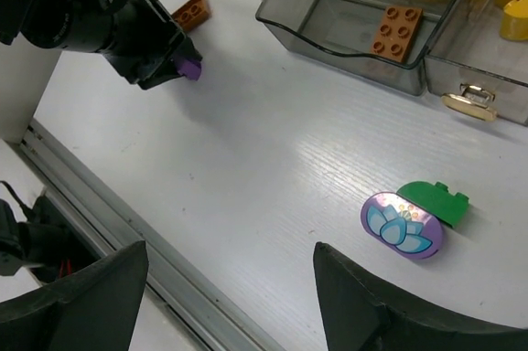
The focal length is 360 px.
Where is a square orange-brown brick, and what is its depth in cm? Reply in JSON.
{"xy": [398, 30], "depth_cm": 31.3}
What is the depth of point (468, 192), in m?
0.282
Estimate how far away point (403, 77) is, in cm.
28.2
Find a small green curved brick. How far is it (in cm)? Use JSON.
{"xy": [436, 201], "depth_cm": 26.5}
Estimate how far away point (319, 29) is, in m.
0.369
